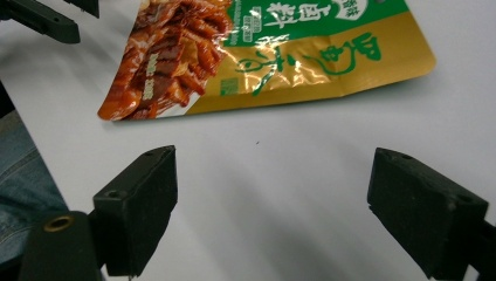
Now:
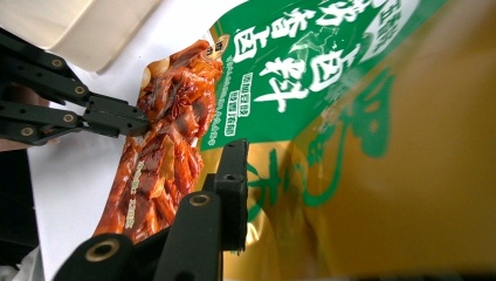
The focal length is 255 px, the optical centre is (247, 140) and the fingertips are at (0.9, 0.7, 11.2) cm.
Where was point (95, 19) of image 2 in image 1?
out of view
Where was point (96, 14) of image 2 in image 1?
out of view
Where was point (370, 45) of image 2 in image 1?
[339, 9]
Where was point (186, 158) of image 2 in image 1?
[209, 50]
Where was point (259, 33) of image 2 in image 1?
out of view
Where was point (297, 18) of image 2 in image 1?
out of view
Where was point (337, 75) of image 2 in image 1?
[317, 17]
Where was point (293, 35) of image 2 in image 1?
out of view
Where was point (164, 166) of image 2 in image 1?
[185, 55]
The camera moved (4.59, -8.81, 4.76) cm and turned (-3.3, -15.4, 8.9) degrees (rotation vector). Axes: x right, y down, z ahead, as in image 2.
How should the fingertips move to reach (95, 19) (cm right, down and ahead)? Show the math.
Match in image 1: out of view, so can't triangulate
Depth ≈ 25.2 cm
Right of the camera ≈ -15.2 cm
Down from the camera ≈ -12.1 cm
From the fingertips = (right, down, depth) - fingertips = (-15.2, -12.1, 25.2) - (0.9, 0.7, 11.2) = (-16.1, -12.8, 14.0) cm
If I closed now, would that point be between the fingertips? no
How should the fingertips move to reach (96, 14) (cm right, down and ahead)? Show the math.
Match in image 1: out of view, so can't triangulate
Depth ≈ 25.1 cm
Right of the camera ≈ -15.0 cm
Down from the camera ≈ -12.5 cm
From the fingertips = (right, down, depth) - fingertips = (-15.0, -12.5, 25.1) - (0.9, 0.7, 11.2) = (-15.9, -13.2, 13.9) cm
If I closed now, would that point be between the fingertips? no
